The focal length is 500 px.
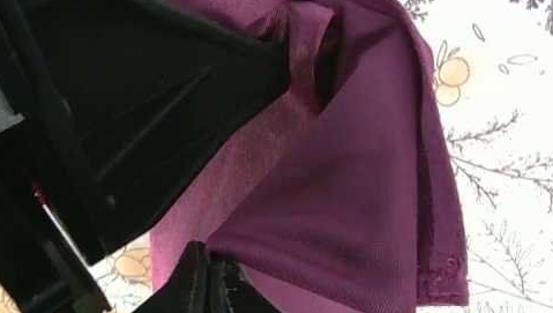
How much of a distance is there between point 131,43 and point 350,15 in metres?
0.075

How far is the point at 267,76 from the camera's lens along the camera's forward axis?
151 millimetres

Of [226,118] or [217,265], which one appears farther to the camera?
[226,118]

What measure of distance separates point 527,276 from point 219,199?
0.127 m

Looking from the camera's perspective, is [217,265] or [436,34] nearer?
[217,265]

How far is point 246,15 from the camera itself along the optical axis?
0.524ft

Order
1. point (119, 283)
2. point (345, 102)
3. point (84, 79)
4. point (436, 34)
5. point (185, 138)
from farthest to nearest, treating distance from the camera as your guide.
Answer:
point (119, 283) > point (436, 34) > point (345, 102) > point (185, 138) > point (84, 79)

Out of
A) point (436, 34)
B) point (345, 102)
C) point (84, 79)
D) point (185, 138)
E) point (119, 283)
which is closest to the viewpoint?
point (84, 79)

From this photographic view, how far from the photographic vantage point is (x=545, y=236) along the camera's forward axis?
20.0 centimetres

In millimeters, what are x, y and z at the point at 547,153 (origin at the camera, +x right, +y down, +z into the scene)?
(95, -1, 190)

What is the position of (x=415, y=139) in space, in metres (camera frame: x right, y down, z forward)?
(0.039, -0.005, 0.151)

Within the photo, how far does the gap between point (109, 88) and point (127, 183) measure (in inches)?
0.94

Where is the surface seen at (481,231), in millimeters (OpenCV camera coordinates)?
(77, 29, 198)

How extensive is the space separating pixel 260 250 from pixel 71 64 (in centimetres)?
6.8

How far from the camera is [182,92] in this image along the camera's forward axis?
0.417ft

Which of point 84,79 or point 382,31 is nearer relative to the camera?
point 84,79

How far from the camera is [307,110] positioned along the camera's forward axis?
0.545 feet

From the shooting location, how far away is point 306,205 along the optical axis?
14.3 centimetres

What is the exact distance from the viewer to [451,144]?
0.187 m

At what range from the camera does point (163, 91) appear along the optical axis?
0.405ft

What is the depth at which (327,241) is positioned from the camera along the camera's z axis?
0.141m
